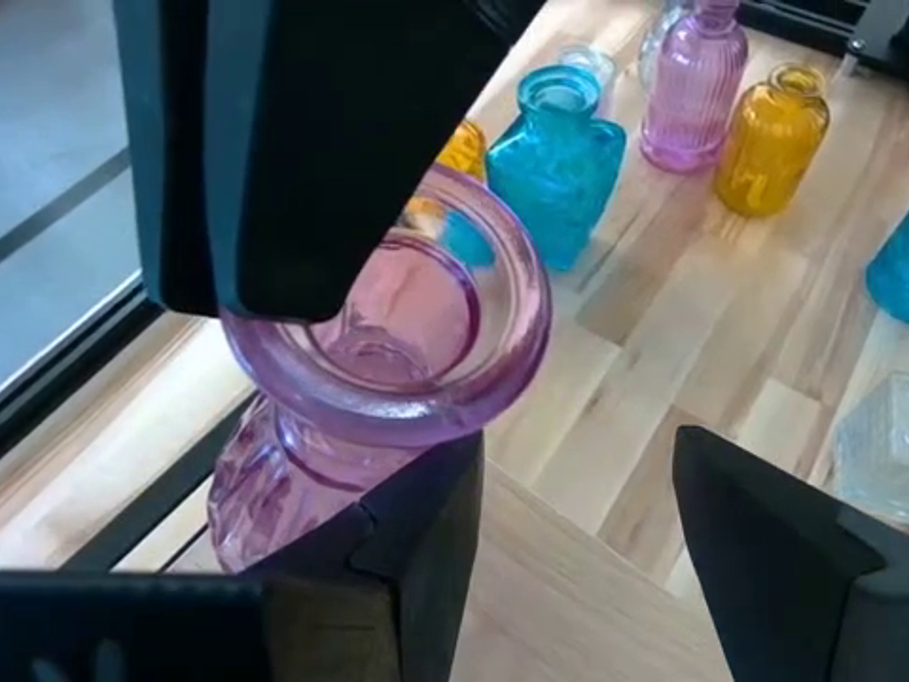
Input: From the viewpoint of someone looking back toward the camera, is the amber-yellow vase at (x=781, y=116) on their left or right?
Output: left
Input: If x runs from the photo's left edge rightward, is the flared lip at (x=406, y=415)'s x minus the tall pink ribbed vase at (x=705, y=48)'s x negative?
Output: yes
Input: Which of the amber-yellow vase at (x=781, y=116) or the flared lip has the larger y coordinate if y increases downward in the image?
Output: the flared lip
Input: From the camera's view, which side of the flared lip should you push, left or right, to slide it toward the tall pink ribbed vase at (x=705, y=48)?
Output: left
Input: Treating the picture as a map oriented with south at the top, which is further south: the amber-yellow vase at (x=781, y=116) or the flared lip?
Output: the amber-yellow vase
Input: To get the flared lip sharp after focusing on the tall pink ribbed vase at (x=705, y=48), would the focus have to move farther out?
Output: no
